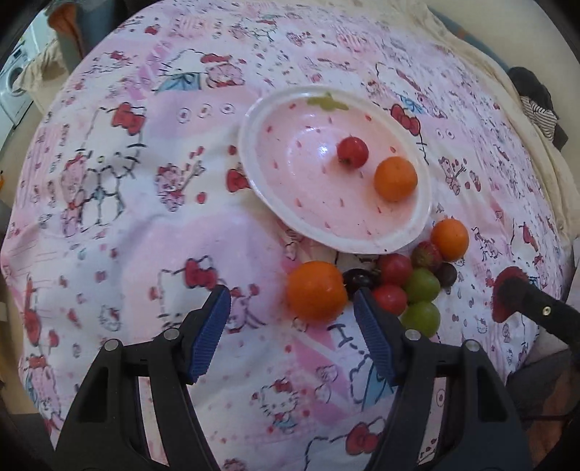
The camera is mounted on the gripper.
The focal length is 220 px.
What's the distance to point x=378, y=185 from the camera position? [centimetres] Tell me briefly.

Point x=378, y=185 lies at roughly 19.7 centimetres from the camera.

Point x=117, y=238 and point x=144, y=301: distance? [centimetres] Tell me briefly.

As the crow flies, point x=117, y=238 to point x=144, y=301 is 4.9 centimetres.

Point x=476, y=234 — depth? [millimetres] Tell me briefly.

The z-distance from the camera to point x=476, y=234 is 205 millimetres.

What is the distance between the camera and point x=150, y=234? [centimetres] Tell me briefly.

Point x=150, y=234 has a depth from the camera of 13.7 centimetres.

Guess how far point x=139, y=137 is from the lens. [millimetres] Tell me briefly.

Seen from the camera, point x=139, y=137 lies at a depth of 153 millimetres.

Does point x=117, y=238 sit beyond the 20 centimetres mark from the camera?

no

